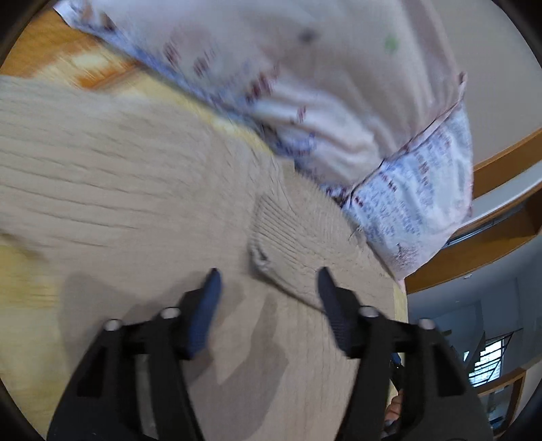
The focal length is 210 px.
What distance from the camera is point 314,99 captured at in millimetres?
199

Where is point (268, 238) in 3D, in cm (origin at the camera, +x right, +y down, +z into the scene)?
(-0.2, 1.5, 18.4)

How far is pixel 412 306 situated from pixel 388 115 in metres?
2.264

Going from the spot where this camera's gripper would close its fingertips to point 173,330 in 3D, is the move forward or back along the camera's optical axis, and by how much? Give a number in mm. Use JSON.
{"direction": "back", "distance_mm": 63}

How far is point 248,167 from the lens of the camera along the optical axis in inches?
7.70

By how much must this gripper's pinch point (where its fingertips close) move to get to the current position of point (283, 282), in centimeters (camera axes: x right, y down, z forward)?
(1.2, 1.8, 4.8)

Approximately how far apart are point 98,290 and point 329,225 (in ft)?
0.912

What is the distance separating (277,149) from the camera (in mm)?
253

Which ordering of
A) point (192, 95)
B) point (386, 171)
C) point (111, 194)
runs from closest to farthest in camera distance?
point (111, 194)
point (192, 95)
point (386, 171)

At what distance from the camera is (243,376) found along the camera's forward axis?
11.6 centimetres

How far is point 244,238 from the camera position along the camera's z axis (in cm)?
16.5

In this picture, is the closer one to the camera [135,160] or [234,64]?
[135,160]

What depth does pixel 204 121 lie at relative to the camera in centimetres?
18.6

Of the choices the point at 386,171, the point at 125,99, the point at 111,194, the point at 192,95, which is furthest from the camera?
the point at 386,171

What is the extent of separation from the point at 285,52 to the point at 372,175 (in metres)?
0.250

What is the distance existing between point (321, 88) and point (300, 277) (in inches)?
7.95

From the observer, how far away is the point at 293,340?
162 mm

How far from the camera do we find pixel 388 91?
18.6 centimetres

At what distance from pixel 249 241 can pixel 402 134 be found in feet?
0.925

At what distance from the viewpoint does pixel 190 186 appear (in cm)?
14.9

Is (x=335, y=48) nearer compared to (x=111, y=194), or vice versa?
(x=111, y=194)

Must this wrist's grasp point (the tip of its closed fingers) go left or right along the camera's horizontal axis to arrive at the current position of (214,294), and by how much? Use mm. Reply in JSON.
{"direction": "left", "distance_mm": 28}

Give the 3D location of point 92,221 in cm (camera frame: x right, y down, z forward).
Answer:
(-10.1, 0.0, 8.7)

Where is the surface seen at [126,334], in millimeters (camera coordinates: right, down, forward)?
(-58, 45, 61)

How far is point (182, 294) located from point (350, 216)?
0.291 metres

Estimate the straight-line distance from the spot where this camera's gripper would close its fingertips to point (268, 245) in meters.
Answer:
0.052

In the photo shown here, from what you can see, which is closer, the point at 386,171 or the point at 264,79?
the point at 264,79
